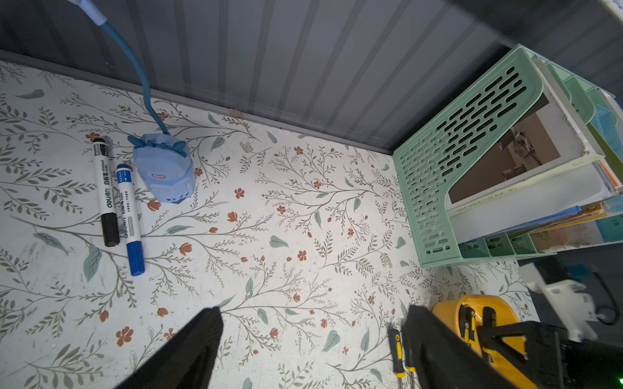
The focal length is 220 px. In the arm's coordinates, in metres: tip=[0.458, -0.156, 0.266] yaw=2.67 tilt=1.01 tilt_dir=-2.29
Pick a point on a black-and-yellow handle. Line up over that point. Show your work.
Black-and-yellow handle: at (392, 334)
Where the gripper would land: (244, 318)
Gap right in the image ≈ 0.239 m
Gap up in the image ≈ -0.022 m
Image right, in the arm's axes = (cos(yaw), sin(yaw)) = (cos(2.67), sin(2.67)) = (-0.891, 0.454)
Image up, in the arm's axes = (-sin(yaw), cos(yaw)) = (-0.454, -0.891)
Move = gap right * image right + gap up * image up = 0.239 * (-0.891, 0.454) + (-0.022) * (-0.454, -0.891) = (-0.203, 0.128) m
Target = tip + move = (0.458, -0.156) + (-0.203, 0.128) = (0.255, -0.028) m
Length of the move = sqrt((-0.203)^2 + 0.128^2) = 0.240 m
Lined up already (within 0.02 m)? 0.240 >= 0.02, so no
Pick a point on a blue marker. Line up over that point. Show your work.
Blue marker: at (124, 176)
Where the gripper would land: (244, 318)
Gap right in the image ≈ -0.180 m
Gap up in the image ≈ 0.156 m
Image right, in the arm's axes = (cos(yaw), sin(yaw)) = (cos(2.67), sin(2.67)) = (-0.891, 0.454)
Image up, in the arm's axes = (-sin(yaw), cos(yaw)) = (-0.454, -0.891)
Move = gap right * image right + gap up * image up = -0.180 * (-0.891, 0.454) + 0.156 * (-0.454, -0.891) = (0.090, -0.221) m
Target = tip + move = (0.458, -0.156) + (0.090, -0.221) = (0.548, -0.377) m
Length of the move = sqrt(0.090^2 + (-0.221)^2) = 0.239 m
Lined up already (within 0.02 m)? 0.239 >= 0.02, so no
